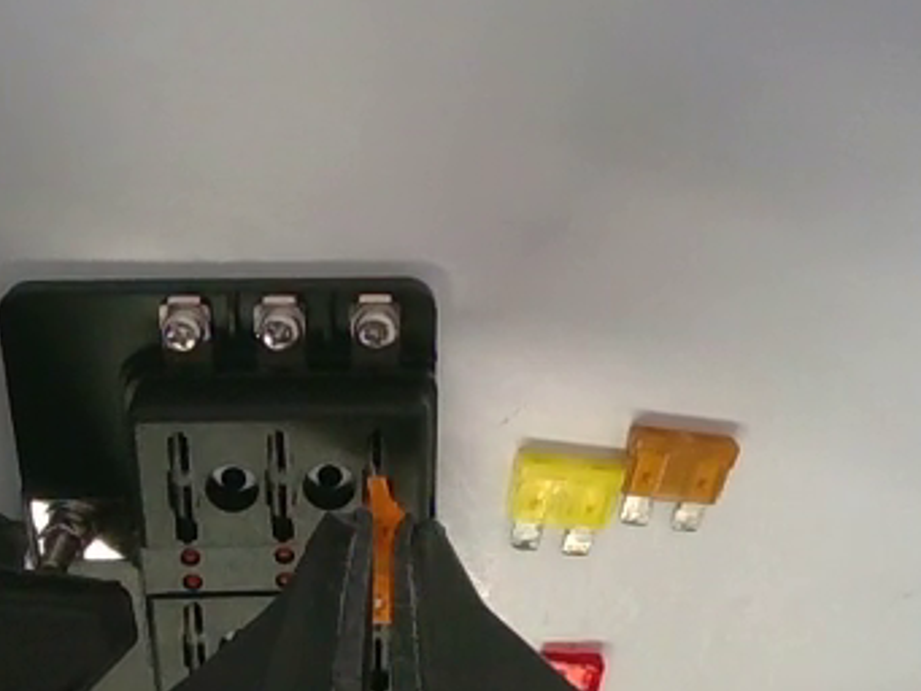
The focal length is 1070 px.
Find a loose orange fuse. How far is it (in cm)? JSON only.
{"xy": [679, 465], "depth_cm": 18.4}
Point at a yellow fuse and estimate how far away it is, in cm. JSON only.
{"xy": [563, 489], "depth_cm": 18.5}
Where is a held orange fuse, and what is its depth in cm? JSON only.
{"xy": [384, 508], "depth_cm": 15.1}
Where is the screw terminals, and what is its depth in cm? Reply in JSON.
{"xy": [276, 325], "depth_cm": 16.6}
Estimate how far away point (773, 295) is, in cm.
17.5
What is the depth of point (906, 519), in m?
0.194
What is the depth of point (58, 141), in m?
0.161
